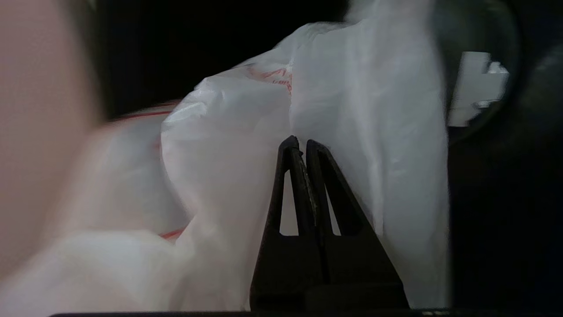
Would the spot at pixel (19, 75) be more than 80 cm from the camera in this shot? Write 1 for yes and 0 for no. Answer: 0
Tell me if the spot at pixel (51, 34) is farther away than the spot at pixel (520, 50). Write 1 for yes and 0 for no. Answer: 1
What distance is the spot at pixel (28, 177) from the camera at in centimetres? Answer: 51.4
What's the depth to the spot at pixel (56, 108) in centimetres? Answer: 53.4
